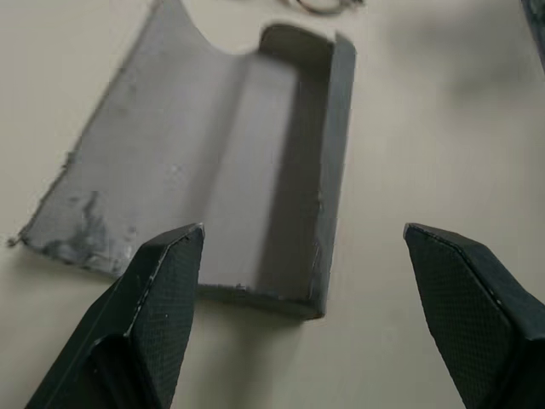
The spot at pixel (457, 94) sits 21.5 centimeters from the camera.
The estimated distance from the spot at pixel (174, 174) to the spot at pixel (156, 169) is 0.9 centimeters.
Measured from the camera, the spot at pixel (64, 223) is 12.4 centimeters away.
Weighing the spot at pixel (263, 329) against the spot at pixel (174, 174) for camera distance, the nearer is the spot at pixel (263, 329).
